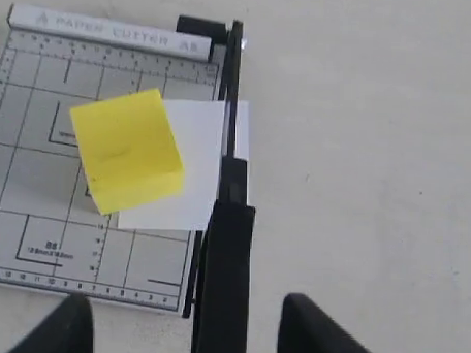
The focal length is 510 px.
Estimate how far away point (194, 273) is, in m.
0.362
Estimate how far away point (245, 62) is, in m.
0.455
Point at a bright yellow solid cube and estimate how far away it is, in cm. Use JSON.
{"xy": [130, 154], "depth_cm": 32.2}
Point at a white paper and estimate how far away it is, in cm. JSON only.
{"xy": [196, 120], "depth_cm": 39.6}
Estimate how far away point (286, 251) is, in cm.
40.7
